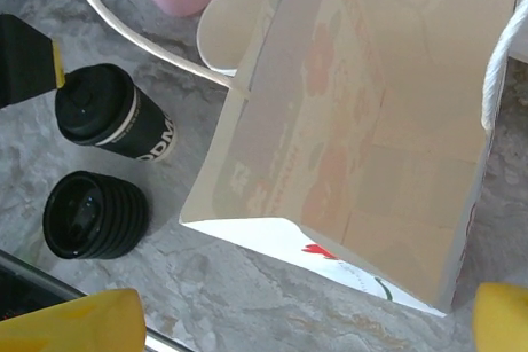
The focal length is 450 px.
the way the bag near x=383, y=81 has to move sideways to be horizontally centred in the shot: left.
As viewed by the camera, the coffee near x=113, y=118 sits, relative to the gripper fingers, on the left.
